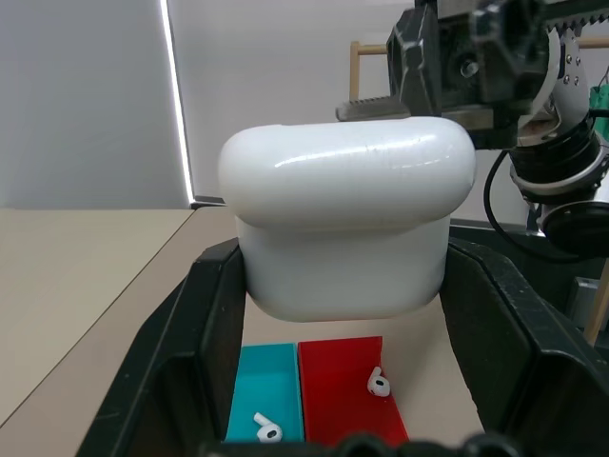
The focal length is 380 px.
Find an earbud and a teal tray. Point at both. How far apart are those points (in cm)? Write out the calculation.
Earbud: at (379, 387), depth ≈ 28.9 cm
Teal tray: at (267, 386), depth ≈ 30.7 cm
Difference in the image plane ≈ 8.9 cm
Depth difference = 30.7 − 28.9 = 1.8 cm
Straight-line distance = √(difference in the image plane² + depth difference²) = √(8.9² + 1.8²) = 9.1 cm
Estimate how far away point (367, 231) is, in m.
0.08
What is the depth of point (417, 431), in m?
0.27
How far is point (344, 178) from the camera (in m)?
0.07
